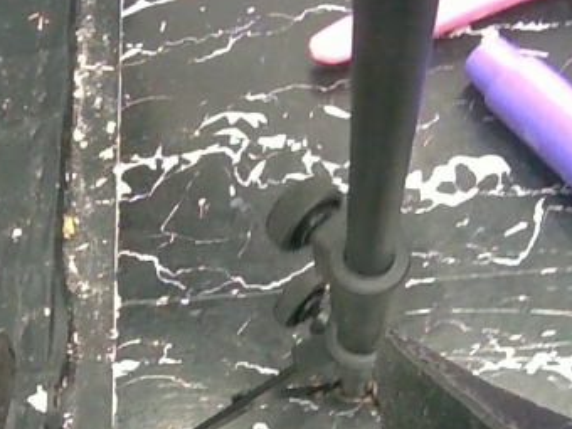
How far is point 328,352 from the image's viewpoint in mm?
210

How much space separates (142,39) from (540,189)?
240 millimetres

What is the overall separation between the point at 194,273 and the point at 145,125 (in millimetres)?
97

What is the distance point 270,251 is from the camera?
13.25 inches

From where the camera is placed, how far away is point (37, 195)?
1.204ft

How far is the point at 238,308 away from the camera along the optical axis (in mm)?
325

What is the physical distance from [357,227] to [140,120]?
26.7 centimetres

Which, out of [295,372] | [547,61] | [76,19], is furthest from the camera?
[76,19]

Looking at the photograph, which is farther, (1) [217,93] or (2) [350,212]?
(1) [217,93]

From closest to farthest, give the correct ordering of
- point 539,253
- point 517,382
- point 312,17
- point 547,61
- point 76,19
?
point 517,382 < point 539,253 < point 547,61 < point 312,17 < point 76,19

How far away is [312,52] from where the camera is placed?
36.7cm

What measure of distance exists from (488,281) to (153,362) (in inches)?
6.45

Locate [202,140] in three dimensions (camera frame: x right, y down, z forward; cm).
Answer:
(-4.7, -4.1, 36.8)

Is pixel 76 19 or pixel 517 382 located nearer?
pixel 517 382

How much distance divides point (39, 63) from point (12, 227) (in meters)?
0.115

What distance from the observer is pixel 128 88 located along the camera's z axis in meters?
0.389

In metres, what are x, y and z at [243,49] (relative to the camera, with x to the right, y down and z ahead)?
(-0.026, -0.096, 0.393)

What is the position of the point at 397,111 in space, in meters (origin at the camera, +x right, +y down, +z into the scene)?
(0.016, -0.015, 0.102)

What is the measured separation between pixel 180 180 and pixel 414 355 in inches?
9.79

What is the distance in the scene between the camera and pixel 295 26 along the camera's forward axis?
0.396m

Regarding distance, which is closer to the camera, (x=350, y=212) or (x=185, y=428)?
(x=350, y=212)

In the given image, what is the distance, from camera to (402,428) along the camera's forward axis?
130mm

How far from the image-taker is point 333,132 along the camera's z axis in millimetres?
364
